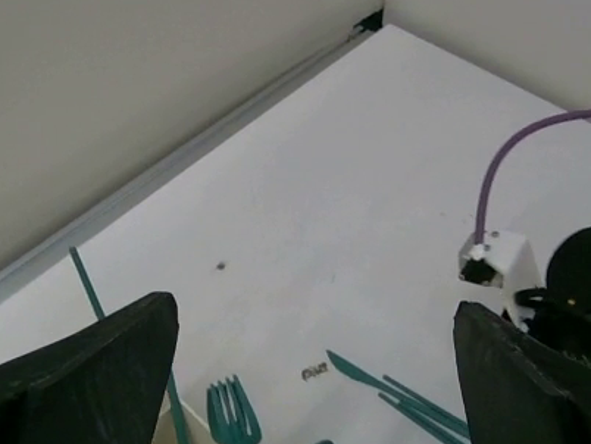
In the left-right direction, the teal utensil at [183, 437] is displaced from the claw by 9.9 centimetres to the left.
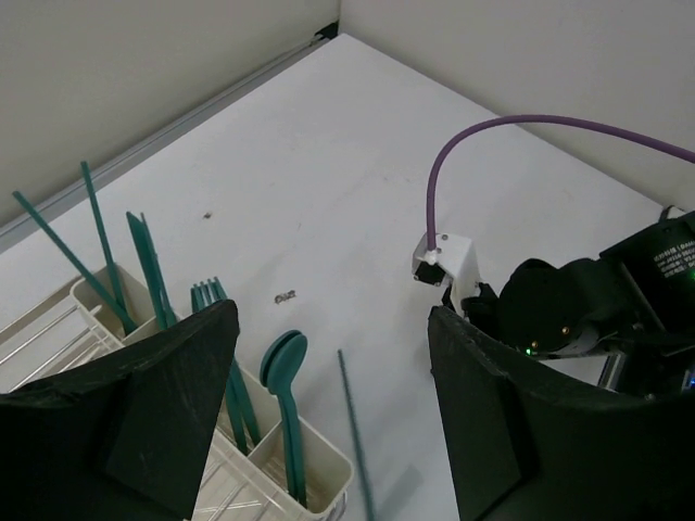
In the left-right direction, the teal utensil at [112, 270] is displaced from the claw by 18.7 centimetres to the left.
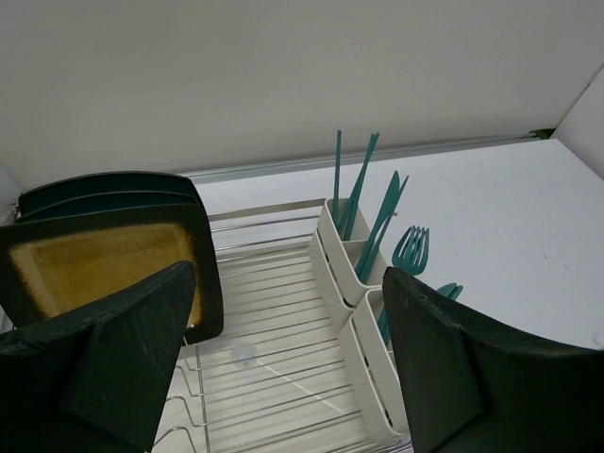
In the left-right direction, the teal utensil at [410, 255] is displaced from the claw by 10.9 centimetres to the right.
